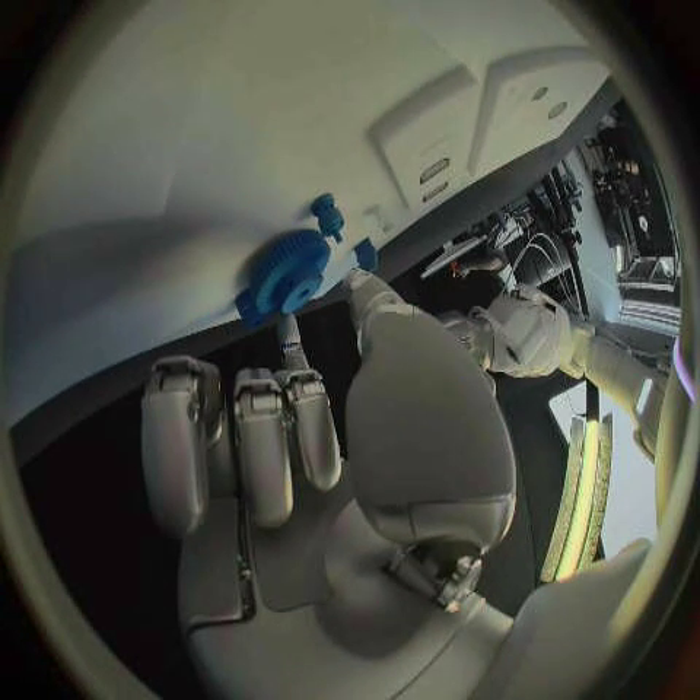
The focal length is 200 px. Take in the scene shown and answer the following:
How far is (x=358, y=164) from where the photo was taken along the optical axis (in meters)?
0.081

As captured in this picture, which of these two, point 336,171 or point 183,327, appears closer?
point 336,171

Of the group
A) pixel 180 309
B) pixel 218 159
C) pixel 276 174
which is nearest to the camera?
pixel 218 159

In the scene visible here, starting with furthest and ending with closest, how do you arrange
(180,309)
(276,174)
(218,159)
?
(180,309) → (276,174) → (218,159)

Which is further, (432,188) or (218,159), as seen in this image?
(432,188)

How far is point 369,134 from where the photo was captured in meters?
0.066

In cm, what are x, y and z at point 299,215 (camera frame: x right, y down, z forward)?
(-2.4, -5.9, 9.6)

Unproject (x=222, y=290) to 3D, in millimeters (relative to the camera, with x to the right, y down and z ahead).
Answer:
(-81, -31, 113)

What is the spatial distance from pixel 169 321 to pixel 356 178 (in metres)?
0.133

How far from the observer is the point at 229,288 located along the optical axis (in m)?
0.117

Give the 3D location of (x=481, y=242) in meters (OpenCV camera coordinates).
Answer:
(1.024, -0.635, 1.169)

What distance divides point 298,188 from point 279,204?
0.43 inches

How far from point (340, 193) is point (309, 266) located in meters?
0.041

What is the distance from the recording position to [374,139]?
0.069m

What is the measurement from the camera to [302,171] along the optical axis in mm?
69

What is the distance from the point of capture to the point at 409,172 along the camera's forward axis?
0.307 ft

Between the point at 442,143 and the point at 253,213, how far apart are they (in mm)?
103

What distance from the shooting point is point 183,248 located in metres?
0.062

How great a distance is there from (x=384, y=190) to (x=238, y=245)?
96 millimetres

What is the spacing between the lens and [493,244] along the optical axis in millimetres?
1077

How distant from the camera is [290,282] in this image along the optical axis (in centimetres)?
11.7

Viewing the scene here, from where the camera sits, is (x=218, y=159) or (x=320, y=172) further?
(x=320, y=172)

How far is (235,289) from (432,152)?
0.469ft
